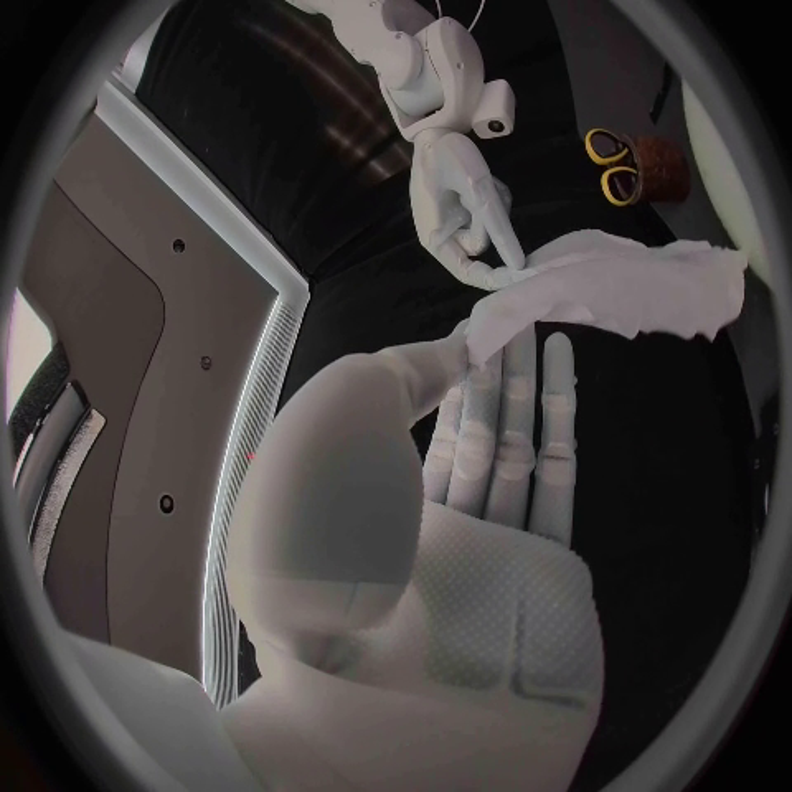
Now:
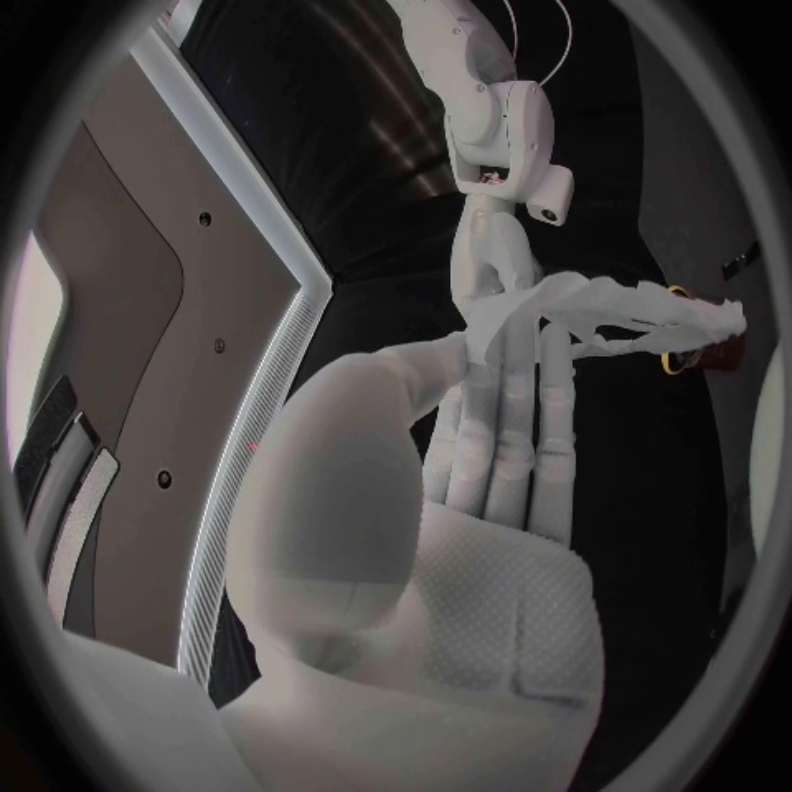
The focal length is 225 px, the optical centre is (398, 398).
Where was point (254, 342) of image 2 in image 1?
[240, 354]
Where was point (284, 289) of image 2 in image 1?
[262, 299]
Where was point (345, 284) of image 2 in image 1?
[321, 282]
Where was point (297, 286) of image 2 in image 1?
[275, 293]
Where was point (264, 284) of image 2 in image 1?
[243, 297]
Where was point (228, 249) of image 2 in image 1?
[204, 271]
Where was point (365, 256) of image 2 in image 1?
[336, 251]
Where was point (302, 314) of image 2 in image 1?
[283, 320]
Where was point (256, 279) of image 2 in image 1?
[234, 294]
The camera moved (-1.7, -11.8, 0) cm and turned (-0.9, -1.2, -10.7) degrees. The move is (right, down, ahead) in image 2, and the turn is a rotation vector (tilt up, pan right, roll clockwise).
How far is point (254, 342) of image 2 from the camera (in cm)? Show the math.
In image 1: (240, 354)
Lens distortion: too large to triangulate
Depth ≈ 102.7 cm
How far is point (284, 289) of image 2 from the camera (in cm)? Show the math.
In image 1: (262, 299)
Lens distortion: too large to triangulate
Depth ≈ 113.0 cm
